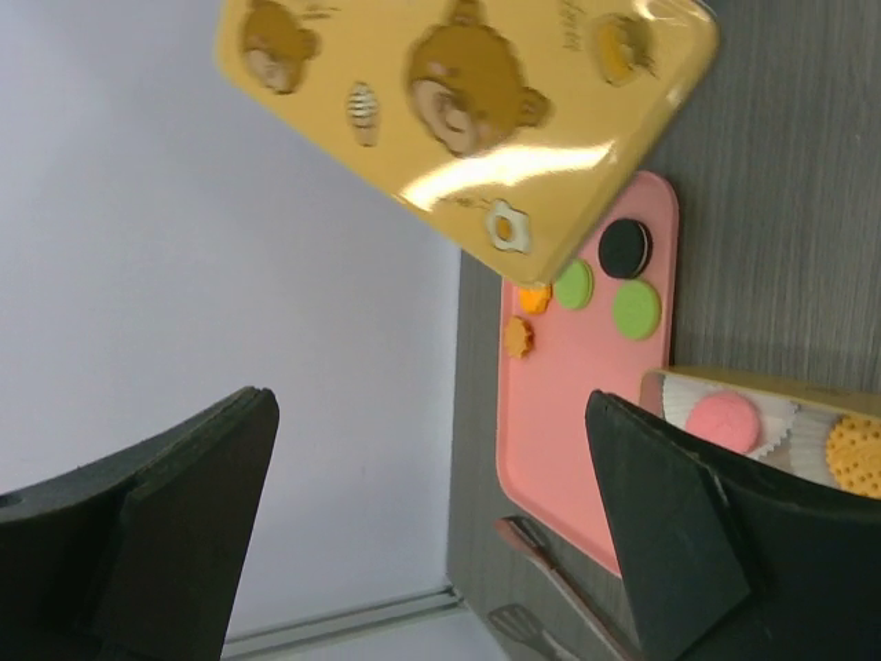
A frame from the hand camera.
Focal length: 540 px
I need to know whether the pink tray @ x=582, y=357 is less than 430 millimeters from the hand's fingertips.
Yes
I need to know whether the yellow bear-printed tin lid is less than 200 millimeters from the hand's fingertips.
Yes
